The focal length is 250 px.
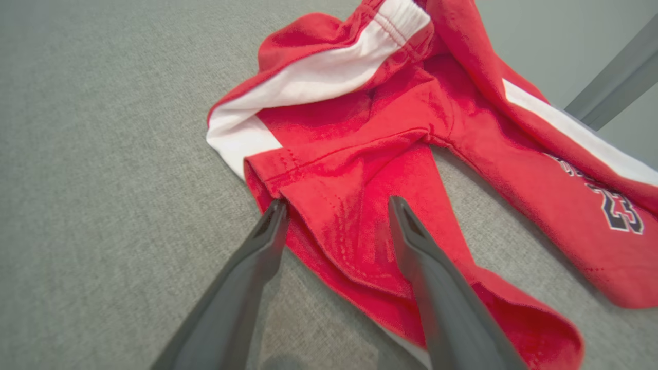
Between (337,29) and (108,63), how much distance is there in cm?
16.0

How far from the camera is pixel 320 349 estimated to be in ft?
0.308

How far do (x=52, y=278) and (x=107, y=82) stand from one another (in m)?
0.125

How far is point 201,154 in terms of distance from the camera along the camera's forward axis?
131 mm

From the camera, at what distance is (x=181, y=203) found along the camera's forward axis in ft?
0.379

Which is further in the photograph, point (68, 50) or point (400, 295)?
point (68, 50)

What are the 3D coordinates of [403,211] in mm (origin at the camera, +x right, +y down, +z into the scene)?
(28, 10, 96)

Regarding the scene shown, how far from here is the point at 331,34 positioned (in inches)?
5.16

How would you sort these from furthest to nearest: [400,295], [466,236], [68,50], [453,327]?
[68,50]
[466,236]
[400,295]
[453,327]

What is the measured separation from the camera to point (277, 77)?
0.411 feet

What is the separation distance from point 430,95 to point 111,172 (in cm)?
17.2

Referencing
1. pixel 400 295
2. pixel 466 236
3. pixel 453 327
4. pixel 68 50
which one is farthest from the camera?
pixel 68 50

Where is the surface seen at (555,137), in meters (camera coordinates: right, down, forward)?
(0.124, -0.026, 0.134)

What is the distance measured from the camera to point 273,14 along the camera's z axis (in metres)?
0.228

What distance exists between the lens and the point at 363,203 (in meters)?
0.120

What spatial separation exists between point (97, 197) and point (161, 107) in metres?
0.062

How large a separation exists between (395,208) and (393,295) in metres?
0.033

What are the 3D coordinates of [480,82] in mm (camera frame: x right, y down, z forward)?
(89, -60, 145)

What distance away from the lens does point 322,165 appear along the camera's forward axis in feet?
0.380

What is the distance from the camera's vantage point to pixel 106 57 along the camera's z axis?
0.172 m

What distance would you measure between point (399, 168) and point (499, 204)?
0.177 feet

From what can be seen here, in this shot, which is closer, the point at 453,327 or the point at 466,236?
the point at 453,327

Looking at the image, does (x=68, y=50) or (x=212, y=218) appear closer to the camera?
(x=212, y=218)
